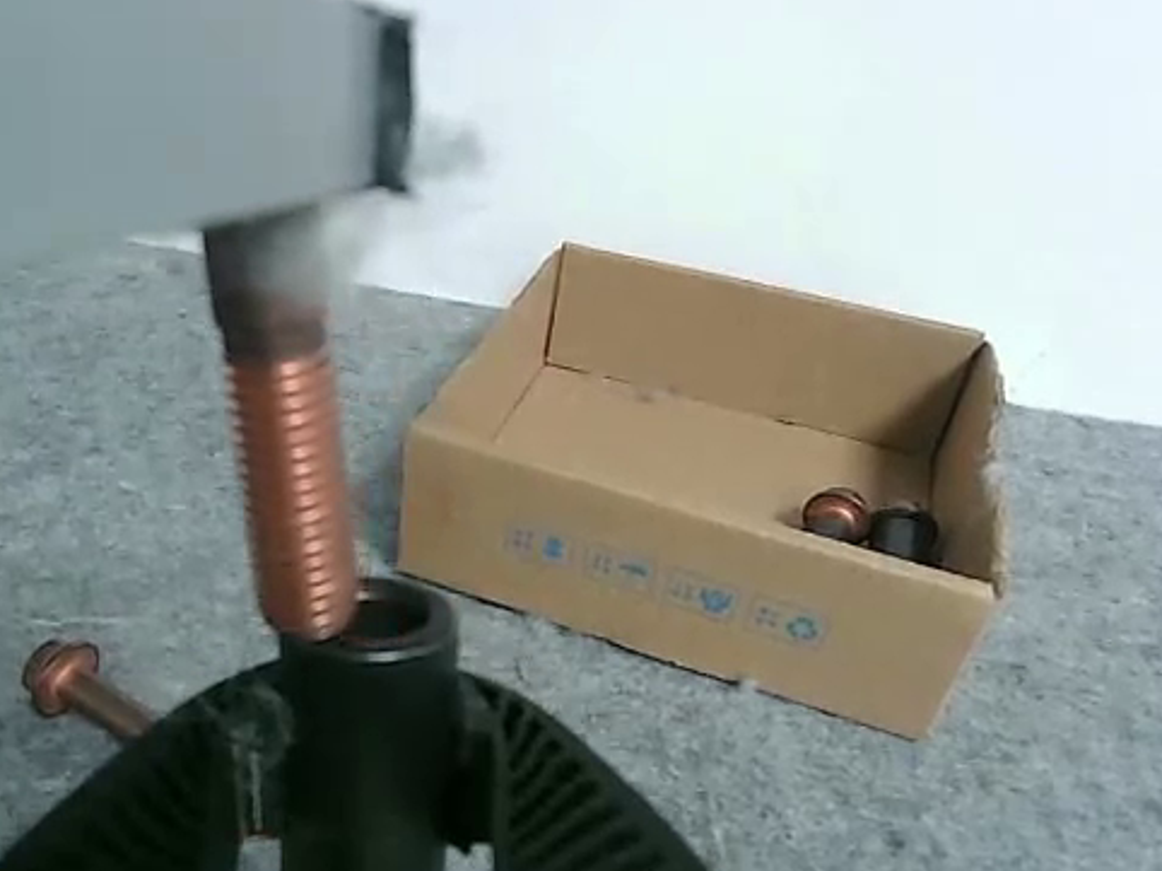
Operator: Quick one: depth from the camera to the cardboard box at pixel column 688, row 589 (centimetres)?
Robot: about 28 cm
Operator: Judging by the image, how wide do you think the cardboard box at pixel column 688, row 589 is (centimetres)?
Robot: about 16 cm
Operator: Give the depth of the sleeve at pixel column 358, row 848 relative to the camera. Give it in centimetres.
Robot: about 11 cm
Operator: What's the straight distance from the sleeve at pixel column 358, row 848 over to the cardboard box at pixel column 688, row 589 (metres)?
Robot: about 0.19 m
